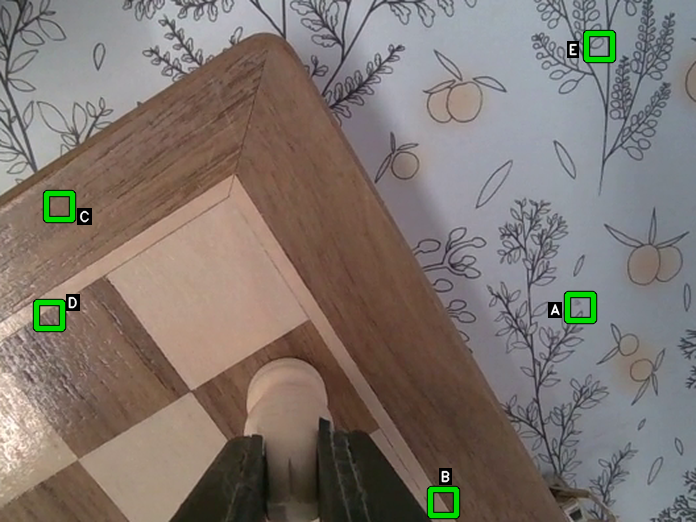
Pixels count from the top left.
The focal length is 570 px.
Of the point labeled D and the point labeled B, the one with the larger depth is the point labeled B.
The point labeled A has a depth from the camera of 15.6 cm.
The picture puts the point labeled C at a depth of 10.5 cm.
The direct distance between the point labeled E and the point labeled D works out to 13.9 cm.
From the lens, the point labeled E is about 14.0 cm away.
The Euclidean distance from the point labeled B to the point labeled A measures 6.3 cm.
